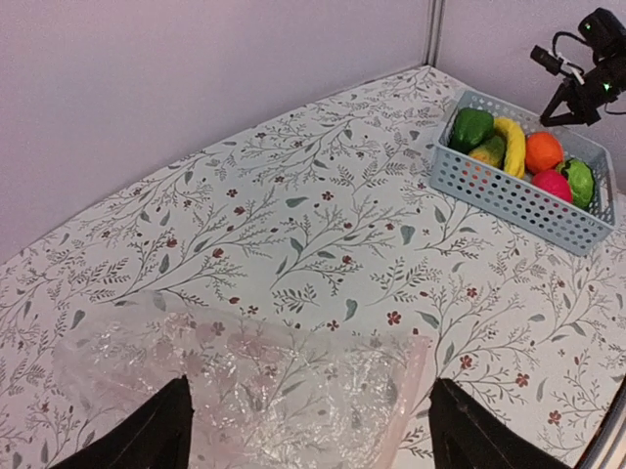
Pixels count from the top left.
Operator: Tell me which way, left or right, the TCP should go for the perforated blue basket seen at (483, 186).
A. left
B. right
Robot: B
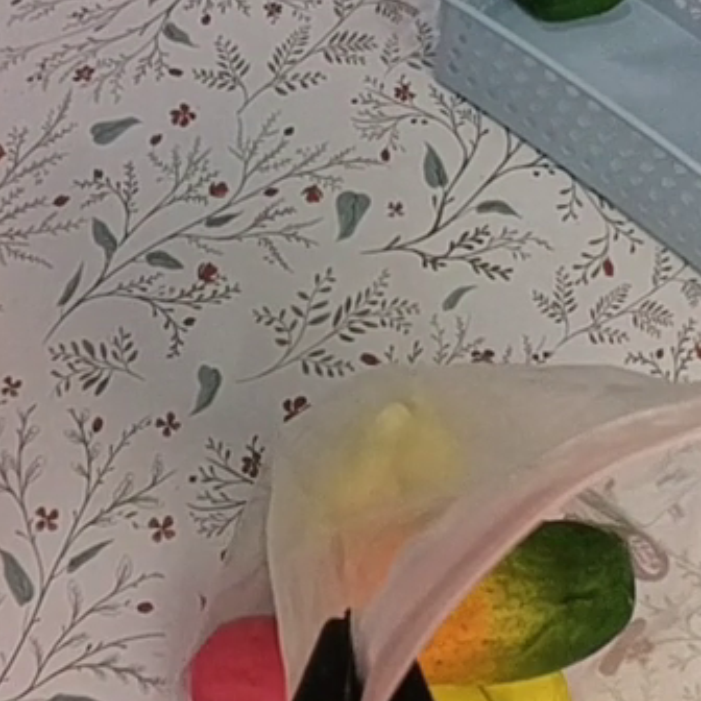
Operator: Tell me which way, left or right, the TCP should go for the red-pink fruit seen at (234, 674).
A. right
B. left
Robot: B
